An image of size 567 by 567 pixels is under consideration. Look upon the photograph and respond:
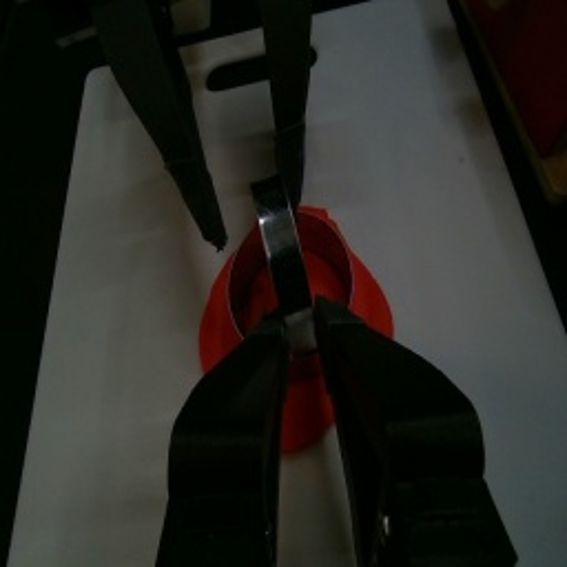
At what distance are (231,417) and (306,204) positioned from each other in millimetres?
153

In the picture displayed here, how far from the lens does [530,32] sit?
19.0 centimetres

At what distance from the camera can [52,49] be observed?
304mm

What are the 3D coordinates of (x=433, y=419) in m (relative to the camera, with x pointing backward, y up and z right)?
(-0.072, -0.021, 0.032)

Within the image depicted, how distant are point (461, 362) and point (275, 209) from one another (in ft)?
0.368

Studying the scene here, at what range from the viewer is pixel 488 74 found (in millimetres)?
229

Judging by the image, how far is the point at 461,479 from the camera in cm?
7.0

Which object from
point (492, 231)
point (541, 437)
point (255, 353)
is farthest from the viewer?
point (492, 231)

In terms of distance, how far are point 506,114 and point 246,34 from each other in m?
0.191

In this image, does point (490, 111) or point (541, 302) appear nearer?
point (541, 302)

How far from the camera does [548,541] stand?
5.65 inches

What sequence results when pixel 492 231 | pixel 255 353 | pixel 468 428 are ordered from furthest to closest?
pixel 492 231
pixel 255 353
pixel 468 428

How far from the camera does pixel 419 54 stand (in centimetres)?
24.2

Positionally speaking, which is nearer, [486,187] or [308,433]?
[308,433]

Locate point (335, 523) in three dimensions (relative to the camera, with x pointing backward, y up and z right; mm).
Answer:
(-156, -82, 25)

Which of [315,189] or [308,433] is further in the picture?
[315,189]

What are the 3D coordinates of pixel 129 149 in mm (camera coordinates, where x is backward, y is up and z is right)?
(-251, 73, -111)

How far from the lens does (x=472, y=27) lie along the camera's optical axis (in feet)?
0.798

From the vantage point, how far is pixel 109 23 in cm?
12.6

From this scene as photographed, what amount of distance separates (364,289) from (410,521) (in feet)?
0.390

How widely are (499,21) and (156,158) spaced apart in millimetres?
233

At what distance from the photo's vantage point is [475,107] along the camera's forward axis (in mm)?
221

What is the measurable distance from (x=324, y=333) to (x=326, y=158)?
12.4 centimetres
